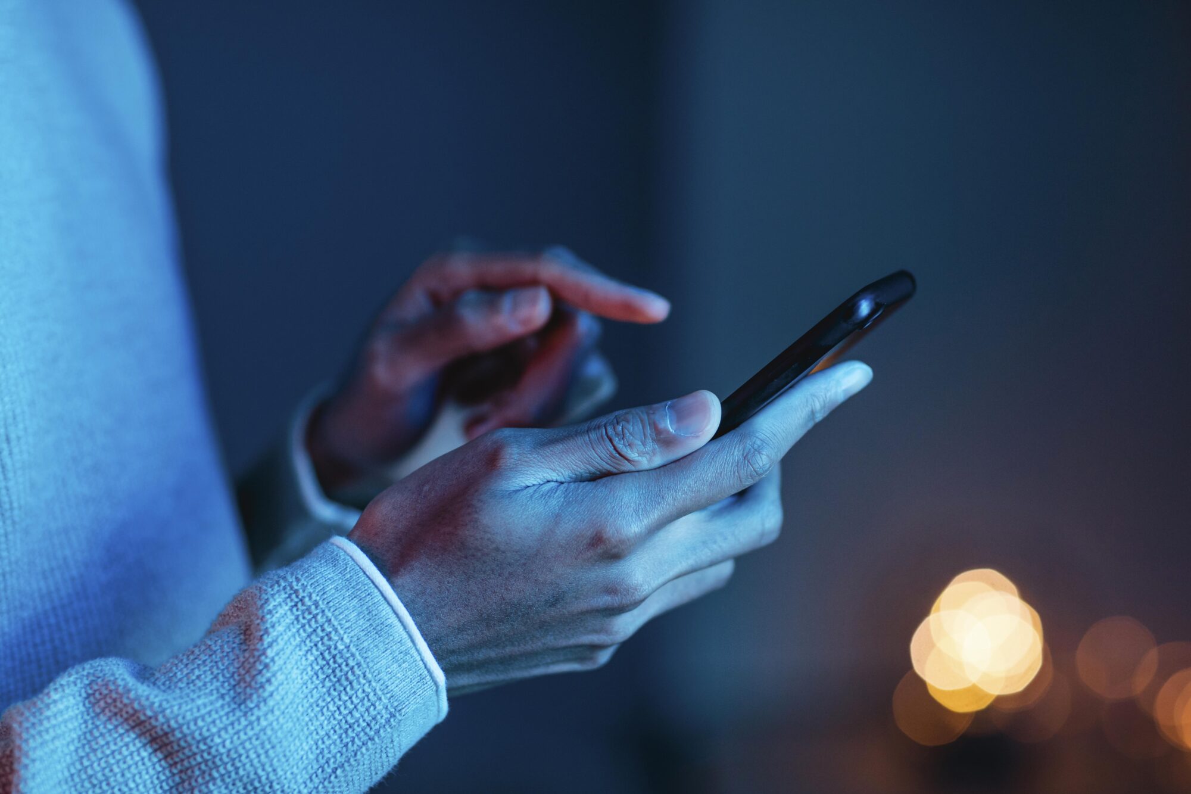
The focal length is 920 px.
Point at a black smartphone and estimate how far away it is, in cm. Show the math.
Position in the image: (817, 347)
Edges: (714, 435), (912, 276)
Span in pixels = √((912 - 714)² + (435 - 276)²) = 254 px
Actual span ≈ 9.0 cm
Depth = focal length × actual span / span in pixels = 920 × 9.0 / 254 = 32.6 cm
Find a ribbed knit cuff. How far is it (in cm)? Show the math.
Position in the image: (371, 654)
Edges: (321, 545), (412, 743)
Span in pixels = √((412 - 321)² + (743 - 545)²) = 218 px
Actual span ≈ 6.8 cm
Depth = focal length × actual span / span in pixels = 920 × 6.8 / 218 = 28.7 cm
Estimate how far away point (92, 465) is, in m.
0.389
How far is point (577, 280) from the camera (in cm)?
45.0
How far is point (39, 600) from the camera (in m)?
0.355
